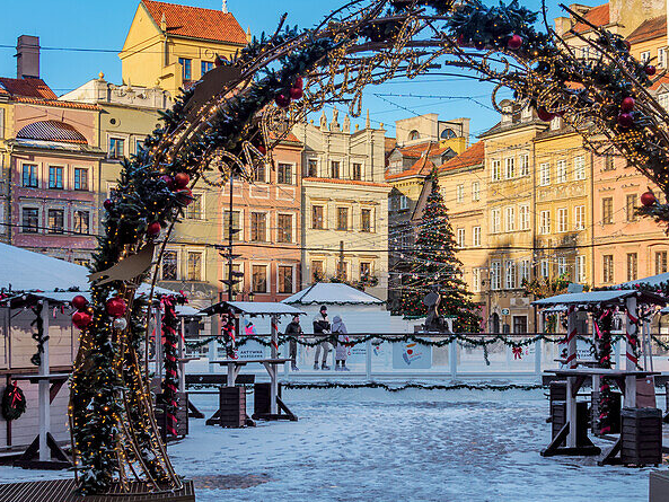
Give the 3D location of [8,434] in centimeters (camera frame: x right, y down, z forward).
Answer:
(-470, 265, 1780)

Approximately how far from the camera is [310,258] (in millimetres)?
67865

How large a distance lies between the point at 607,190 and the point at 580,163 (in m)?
2.82

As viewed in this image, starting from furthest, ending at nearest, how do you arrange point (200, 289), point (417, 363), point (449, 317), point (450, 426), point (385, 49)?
point (200, 289) > point (449, 317) > point (417, 363) > point (450, 426) > point (385, 49)

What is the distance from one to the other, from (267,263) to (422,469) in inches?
2026

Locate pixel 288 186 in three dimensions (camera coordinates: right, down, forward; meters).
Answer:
(-2.58, -3.62, 67.63)

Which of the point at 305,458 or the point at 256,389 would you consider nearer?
the point at 305,458

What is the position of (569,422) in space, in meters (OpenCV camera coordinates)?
(3.35, 2.45, 17.04)

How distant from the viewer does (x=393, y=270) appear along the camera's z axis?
72002mm

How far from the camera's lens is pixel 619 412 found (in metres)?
20.1

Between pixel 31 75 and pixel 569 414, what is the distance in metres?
55.5

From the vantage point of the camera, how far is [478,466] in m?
15.6

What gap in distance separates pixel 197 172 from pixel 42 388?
7995mm

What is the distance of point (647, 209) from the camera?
9569 millimetres

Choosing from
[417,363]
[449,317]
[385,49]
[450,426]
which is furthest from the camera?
[449,317]

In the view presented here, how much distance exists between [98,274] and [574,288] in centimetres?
5642

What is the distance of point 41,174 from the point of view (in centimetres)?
6017

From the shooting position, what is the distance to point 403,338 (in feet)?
110

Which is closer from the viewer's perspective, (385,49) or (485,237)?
(385,49)

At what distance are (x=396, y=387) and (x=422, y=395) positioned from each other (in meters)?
0.76

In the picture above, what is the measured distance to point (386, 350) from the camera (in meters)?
34.8

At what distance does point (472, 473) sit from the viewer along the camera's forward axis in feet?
49.1
